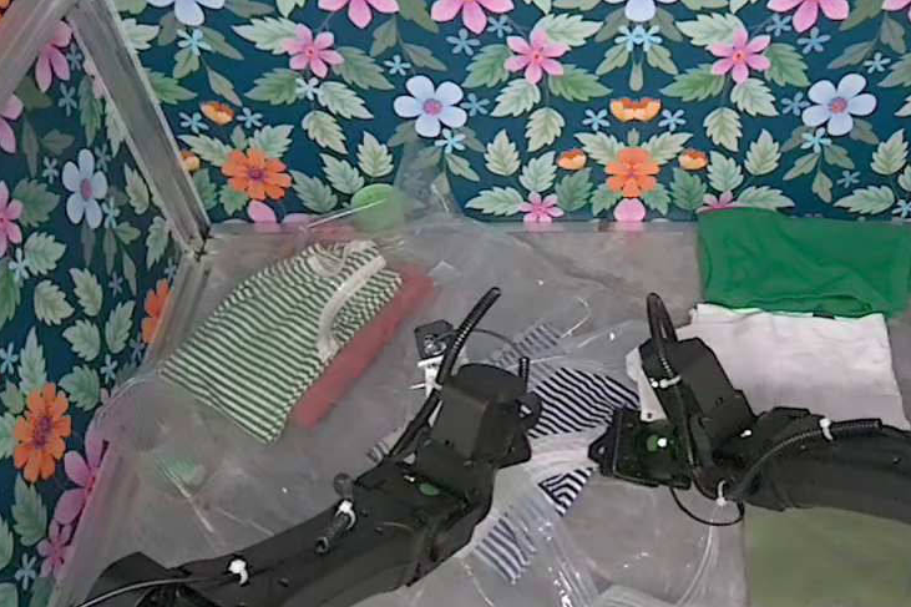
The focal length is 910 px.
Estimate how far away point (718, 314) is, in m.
1.113
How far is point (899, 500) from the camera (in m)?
0.585
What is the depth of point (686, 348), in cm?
80.2
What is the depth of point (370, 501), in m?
0.625
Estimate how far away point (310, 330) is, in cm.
105.3
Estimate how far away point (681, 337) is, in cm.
108.8
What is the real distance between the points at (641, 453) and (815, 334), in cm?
33.4
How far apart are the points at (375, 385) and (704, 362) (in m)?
0.458
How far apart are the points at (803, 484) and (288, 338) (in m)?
0.634
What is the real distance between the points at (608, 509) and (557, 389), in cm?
15.8
